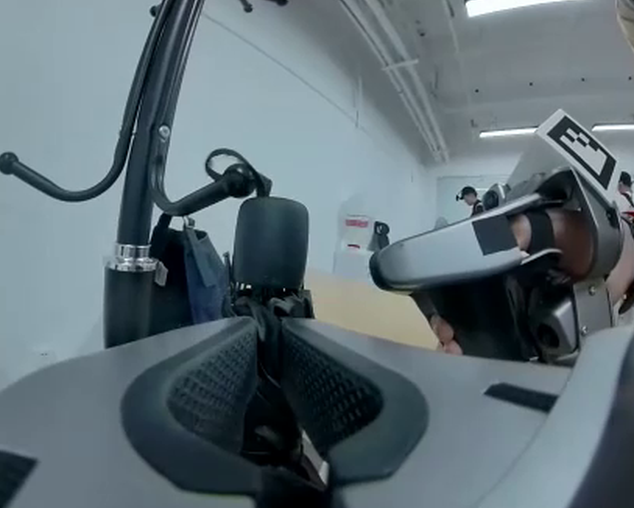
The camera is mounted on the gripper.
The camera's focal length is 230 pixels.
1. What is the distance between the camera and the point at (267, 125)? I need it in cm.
143.9 cm.
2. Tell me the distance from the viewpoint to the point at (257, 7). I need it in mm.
1123 mm.
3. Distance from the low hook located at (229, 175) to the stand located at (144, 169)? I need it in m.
0.114 m.
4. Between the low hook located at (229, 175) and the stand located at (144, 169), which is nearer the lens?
The low hook.
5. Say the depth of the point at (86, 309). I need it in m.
0.722 m.
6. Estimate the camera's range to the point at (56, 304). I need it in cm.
61.3 cm.
